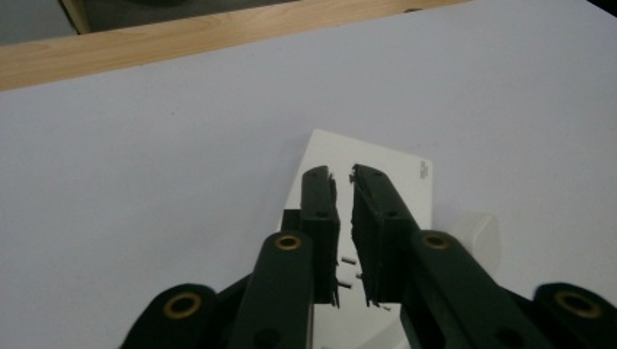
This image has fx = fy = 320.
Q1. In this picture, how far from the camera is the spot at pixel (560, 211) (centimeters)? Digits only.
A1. 23.2

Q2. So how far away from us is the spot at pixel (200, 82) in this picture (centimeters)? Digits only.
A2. 27.1

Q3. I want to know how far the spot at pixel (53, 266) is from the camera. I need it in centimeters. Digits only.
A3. 17.2

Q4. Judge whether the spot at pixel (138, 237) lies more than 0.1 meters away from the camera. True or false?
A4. True.

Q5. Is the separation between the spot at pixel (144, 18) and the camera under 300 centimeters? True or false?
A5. True.

